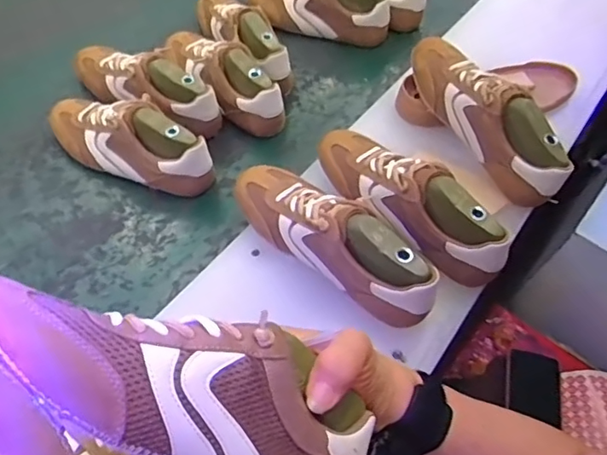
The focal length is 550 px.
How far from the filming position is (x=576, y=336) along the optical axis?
903 millimetres

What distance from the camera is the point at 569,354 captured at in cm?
83.0

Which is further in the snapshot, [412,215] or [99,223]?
[99,223]

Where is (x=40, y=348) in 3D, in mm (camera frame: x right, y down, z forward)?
(-114, 52, 238)

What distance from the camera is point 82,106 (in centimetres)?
74.0

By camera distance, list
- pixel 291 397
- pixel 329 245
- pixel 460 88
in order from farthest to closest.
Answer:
pixel 460 88, pixel 329 245, pixel 291 397

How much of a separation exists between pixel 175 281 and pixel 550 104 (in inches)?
22.12

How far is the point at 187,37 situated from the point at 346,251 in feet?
1.692

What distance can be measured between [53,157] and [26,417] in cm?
58.1

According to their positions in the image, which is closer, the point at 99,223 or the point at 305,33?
the point at 99,223

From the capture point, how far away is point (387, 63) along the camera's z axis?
0.941 metres

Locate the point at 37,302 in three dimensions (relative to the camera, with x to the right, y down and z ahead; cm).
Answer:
(-12.0, 3.4, 24.7)

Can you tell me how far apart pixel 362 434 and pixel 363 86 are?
624mm

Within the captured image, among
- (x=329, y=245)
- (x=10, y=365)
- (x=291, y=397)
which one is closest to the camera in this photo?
(x=10, y=365)

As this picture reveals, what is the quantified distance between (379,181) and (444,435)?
0.275 meters

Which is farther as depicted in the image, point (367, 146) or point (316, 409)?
point (367, 146)

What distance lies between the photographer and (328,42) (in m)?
0.940

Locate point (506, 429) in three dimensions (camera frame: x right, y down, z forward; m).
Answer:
(0.154, 0.153, 0.414)

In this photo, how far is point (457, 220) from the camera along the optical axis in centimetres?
53.9

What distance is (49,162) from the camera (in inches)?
28.77

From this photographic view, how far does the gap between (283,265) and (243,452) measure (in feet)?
1.026

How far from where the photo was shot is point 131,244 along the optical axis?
2.153ft

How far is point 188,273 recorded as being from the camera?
24.59 inches
